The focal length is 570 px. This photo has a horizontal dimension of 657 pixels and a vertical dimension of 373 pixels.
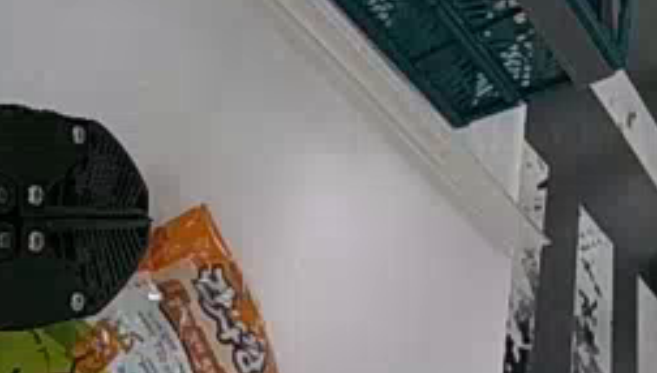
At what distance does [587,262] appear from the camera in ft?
8.65

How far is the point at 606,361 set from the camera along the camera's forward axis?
254.0 centimetres

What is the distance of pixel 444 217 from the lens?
1.706 feet

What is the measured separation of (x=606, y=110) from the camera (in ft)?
10.71

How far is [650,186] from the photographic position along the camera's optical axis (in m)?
3.56

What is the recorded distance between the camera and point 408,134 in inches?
19.46

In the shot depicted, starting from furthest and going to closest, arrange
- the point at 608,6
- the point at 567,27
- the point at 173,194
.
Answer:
the point at 608,6, the point at 567,27, the point at 173,194

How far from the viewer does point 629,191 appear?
3.27 metres

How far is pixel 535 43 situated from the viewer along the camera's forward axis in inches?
19.05

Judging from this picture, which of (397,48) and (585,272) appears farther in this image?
(585,272)

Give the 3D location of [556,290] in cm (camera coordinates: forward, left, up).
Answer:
(233.9, -94.8, -43.6)

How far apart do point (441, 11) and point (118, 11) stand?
24.7 centimetres

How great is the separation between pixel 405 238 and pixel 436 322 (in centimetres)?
7.7

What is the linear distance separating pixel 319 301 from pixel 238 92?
15.4cm

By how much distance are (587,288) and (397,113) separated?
2.43 meters

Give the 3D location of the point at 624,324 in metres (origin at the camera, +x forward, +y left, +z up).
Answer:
(2.781, -1.470, -0.690)

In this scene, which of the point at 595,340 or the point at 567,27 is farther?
the point at 595,340

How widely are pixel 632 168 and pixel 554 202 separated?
3.938 ft

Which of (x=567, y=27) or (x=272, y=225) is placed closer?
(x=272, y=225)

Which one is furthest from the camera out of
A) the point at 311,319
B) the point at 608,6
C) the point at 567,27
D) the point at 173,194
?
the point at 608,6

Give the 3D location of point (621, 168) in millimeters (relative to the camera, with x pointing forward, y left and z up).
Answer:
(3251, -1678, 102)

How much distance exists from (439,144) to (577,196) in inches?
97.40

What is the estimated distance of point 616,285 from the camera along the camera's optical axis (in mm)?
2818
